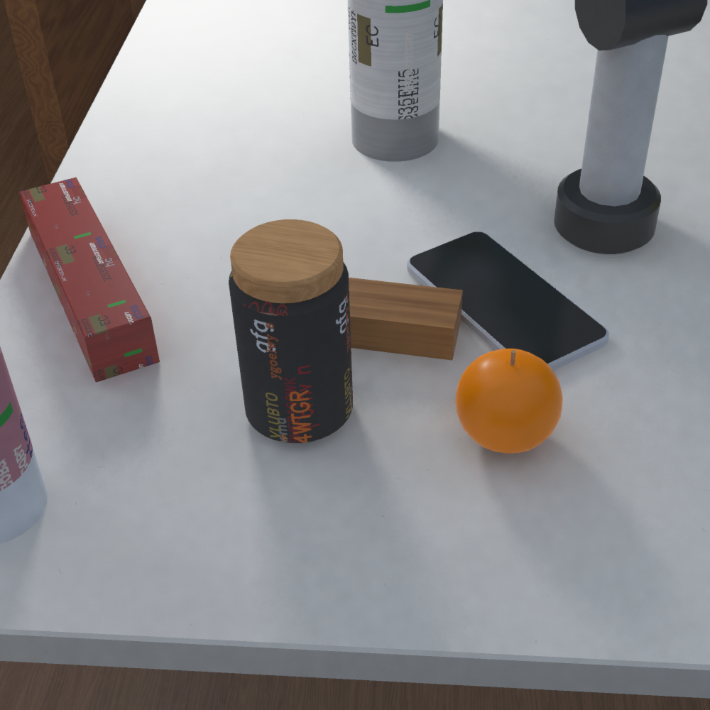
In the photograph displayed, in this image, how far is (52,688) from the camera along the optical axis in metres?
1.385

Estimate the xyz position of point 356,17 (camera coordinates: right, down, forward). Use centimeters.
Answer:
(0.1, -26.4, 84.0)

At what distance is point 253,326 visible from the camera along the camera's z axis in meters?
0.603

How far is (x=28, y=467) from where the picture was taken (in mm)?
603

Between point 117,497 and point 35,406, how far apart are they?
0.337 feet

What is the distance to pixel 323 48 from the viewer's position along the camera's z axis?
1.071m

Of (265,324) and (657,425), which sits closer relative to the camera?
(265,324)

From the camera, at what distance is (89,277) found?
0.731m

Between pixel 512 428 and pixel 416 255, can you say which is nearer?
pixel 512 428

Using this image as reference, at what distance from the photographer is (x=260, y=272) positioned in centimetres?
58.7

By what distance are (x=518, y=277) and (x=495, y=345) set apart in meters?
0.074

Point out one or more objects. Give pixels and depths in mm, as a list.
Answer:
- block (404, 318): 710 mm
- phone (509, 300): 752 mm

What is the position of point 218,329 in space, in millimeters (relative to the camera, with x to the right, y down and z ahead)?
(-95, -18, 749)

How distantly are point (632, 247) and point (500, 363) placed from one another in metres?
0.224

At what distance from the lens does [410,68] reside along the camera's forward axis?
0.854 m

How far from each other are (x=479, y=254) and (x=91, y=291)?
28.1 centimetres

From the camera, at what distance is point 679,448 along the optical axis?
0.655 metres

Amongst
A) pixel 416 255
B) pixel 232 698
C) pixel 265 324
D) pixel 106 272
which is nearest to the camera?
pixel 265 324
